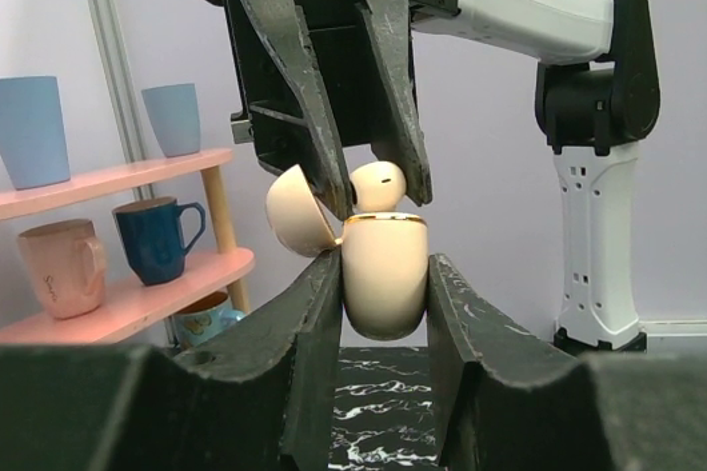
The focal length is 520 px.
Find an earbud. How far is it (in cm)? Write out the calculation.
Location: (379, 183)
Edge pixels: (355, 192), (405, 182)
Apparent size = √((405 − 355)² + (192 − 182)²) = 51 px
True size ≈ 1.6 cm
Distance = focal length × true size ÷ apparent size = 520 × 1.6 ÷ 51 = 16.3 cm
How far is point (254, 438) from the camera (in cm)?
5.4
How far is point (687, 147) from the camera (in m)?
0.76
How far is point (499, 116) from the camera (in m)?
0.80
